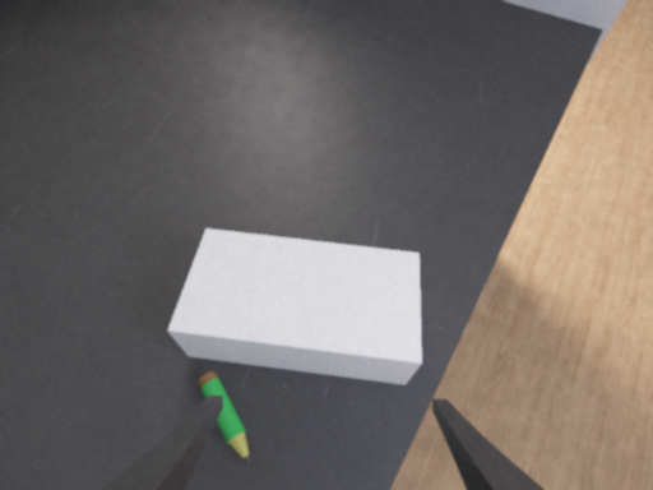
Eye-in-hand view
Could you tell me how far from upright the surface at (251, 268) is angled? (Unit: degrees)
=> 90 deg.
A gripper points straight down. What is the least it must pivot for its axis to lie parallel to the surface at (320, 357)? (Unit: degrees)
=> 0 deg.
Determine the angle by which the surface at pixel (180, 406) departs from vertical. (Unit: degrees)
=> 90 deg.
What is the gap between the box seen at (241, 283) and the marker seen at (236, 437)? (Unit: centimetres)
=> 1.4 cm.
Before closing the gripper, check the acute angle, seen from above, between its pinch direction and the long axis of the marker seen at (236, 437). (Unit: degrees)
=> 55 deg.
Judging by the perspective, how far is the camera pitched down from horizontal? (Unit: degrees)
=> 56 deg.
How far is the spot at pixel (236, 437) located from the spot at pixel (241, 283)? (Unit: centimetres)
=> 13.2 cm.
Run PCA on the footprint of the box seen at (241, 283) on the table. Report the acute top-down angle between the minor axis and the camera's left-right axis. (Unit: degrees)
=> 85 deg.
